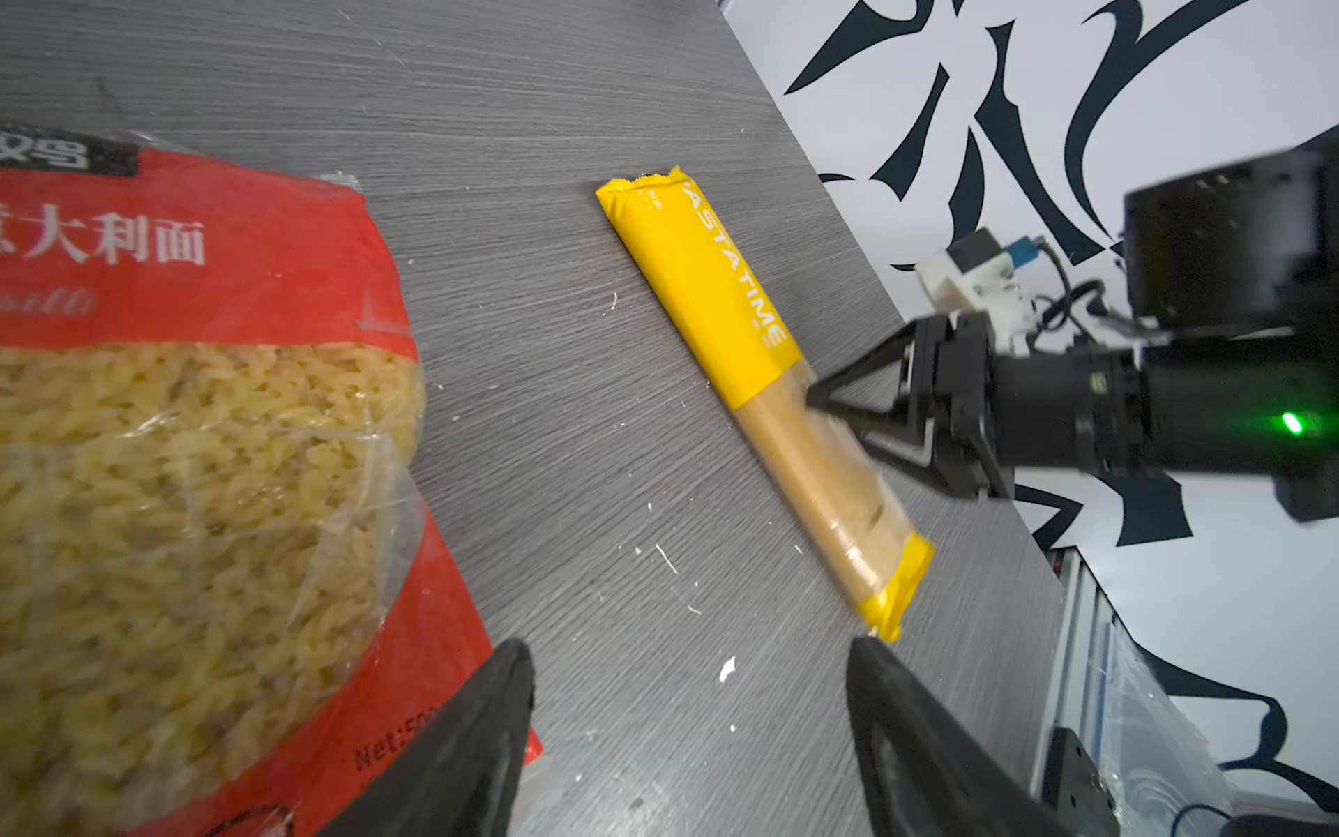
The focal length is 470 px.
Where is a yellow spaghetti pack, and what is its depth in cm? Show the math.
Position in the image: (662, 216)
Opposite edges: (636, 179), (910, 603)
Size in pixels = √((910 - 636)² + (603 - 179)²) = 505 px
Actual size ≈ 29.3 cm
Depth = focal length · actual size / size in pixels = 470 · 29.3 / 505 = 27.3 cm
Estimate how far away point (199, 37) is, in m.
0.193
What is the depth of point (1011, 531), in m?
0.456
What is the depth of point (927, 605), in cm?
33.5
